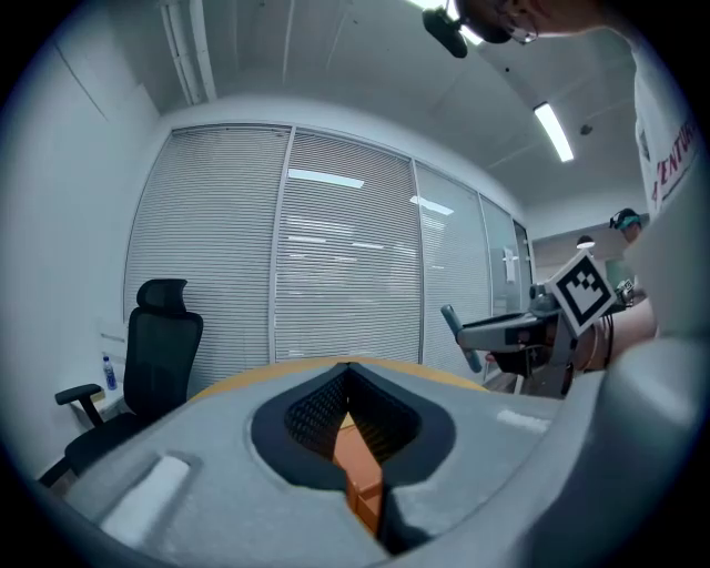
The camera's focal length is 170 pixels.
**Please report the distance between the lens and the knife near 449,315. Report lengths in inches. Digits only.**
8.3

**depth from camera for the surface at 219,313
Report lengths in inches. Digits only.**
32.9

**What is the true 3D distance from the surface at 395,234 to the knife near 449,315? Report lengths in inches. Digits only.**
45.2

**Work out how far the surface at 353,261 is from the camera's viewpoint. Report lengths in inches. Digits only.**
44.6

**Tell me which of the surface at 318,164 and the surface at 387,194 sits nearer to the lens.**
surface at 318,164

